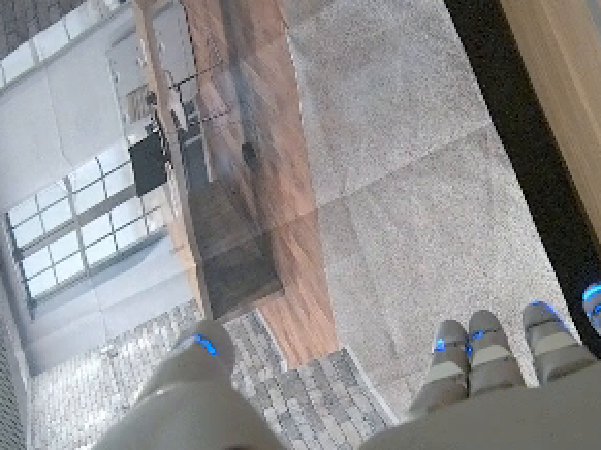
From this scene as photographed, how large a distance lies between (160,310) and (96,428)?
0.610 feet

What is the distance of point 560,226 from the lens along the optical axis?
0.481 m

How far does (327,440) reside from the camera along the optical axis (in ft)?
1.742

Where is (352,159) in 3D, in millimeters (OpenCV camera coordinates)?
(68, -73, 580)

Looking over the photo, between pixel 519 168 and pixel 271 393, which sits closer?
pixel 519 168

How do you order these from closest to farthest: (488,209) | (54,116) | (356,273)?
(488,209) → (356,273) → (54,116)

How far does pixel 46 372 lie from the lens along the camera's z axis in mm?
739

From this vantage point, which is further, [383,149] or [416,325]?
[383,149]

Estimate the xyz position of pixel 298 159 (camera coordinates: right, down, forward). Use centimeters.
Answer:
(0.2, -7.6, 61.3)

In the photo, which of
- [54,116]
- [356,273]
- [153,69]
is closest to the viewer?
[356,273]

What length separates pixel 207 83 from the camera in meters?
0.696

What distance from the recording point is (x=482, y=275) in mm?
487

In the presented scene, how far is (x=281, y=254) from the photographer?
1.970ft

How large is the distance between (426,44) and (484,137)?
5.15 inches

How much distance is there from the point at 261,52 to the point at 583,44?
0.430 metres

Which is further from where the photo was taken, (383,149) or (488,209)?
(383,149)

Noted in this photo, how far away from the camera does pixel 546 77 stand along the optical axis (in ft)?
1.513

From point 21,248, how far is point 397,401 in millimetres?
639

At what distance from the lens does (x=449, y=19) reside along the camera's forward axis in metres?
0.552

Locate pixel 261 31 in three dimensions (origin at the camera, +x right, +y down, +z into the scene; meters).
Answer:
(-0.047, -0.239, 0.668)

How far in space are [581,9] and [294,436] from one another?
0.494m

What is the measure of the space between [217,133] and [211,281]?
7.49 inches

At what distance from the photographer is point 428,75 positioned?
554mm
